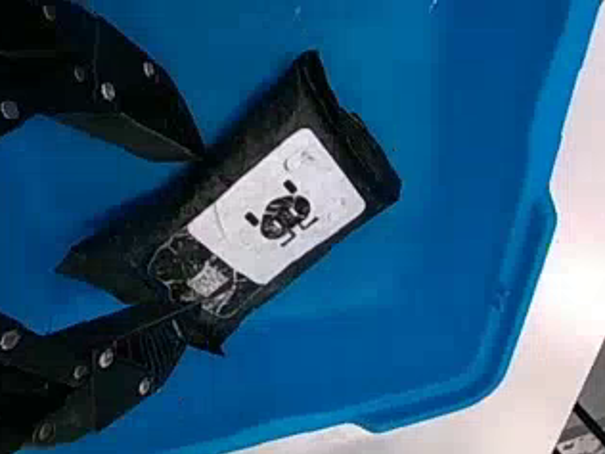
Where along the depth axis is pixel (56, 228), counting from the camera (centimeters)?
It's about 19.4 centimeters away.
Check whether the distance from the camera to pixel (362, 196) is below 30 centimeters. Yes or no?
Yes.
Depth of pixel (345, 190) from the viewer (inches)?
Looks like 7.5 inches.
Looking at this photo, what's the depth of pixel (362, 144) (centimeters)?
That's 18.6 centimeters.
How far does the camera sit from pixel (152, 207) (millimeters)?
The camera is 184 millimeters from pixel (152, 207).
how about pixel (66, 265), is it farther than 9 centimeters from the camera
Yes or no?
Yes.
